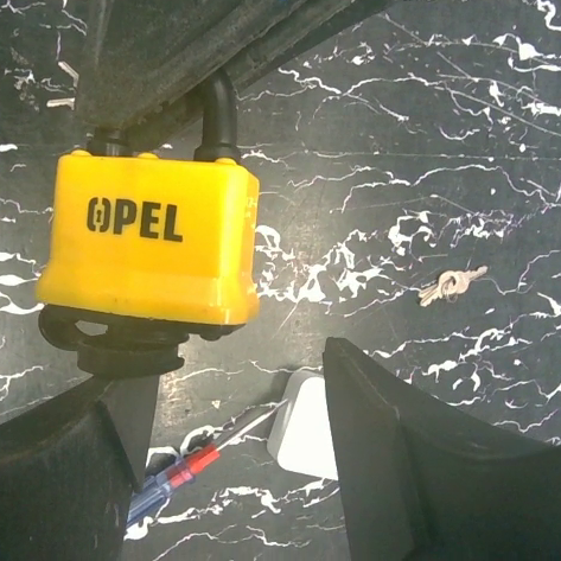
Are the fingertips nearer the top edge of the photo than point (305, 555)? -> yes
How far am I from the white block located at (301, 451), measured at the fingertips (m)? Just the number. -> 0.246
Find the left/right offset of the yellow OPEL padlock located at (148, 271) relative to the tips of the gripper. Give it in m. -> left 0.019
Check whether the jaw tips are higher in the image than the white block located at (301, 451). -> yes
